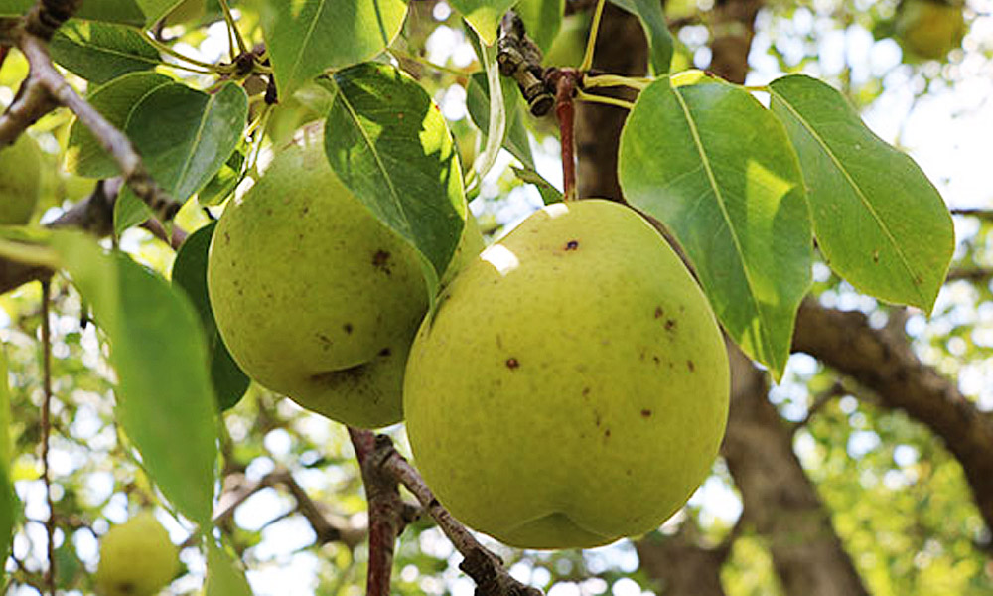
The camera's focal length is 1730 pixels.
Which is further into the scene, the green pear @ (x=568, y=381) or the pear stem @ (x=566, y=124)? Answer: pear stem
Which is further into the scene, the green leaf @ (x=725, y=204) or the leaf stem @ (x=427, y=63)? Answer: leaf stem
Which is further into the scene, the point at (x=574, y=468) or the point at (x=852, y=165)? Answer: point at (x=852, y=165)
Which is further into the scene, the point at (x=372, y=457) or the point at (x=431, y=434)? Answer: point at (x=372, y=457)
Tell me the distance between the green leaf @ (x=725, y=204) and the green pear @ (x=568, y=381). Give it in cm. No need to be exact. Leave out the unit. Answer: 6
